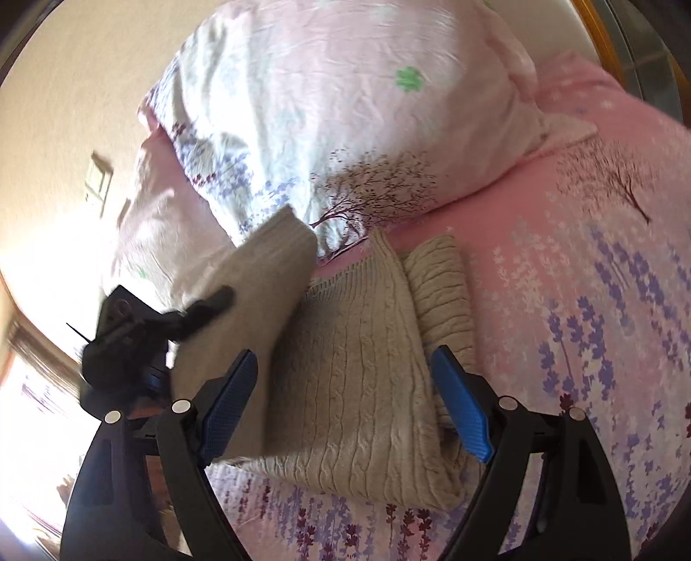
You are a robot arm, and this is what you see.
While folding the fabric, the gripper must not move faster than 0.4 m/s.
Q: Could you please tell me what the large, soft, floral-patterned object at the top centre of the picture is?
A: A pillow
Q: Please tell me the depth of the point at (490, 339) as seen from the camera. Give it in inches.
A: Approx. 6.1 inches.
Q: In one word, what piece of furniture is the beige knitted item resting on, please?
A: Bed
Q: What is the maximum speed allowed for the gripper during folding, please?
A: 0.4 m/s
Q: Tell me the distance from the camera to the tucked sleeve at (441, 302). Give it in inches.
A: Approx. 6.6 inches.
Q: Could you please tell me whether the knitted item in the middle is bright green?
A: No, the knitted item is beige.
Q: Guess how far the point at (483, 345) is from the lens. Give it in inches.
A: Approx. 6.2 inches.
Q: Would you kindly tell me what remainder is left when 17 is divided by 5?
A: The remainder is 2 when 17 is divided by 5.
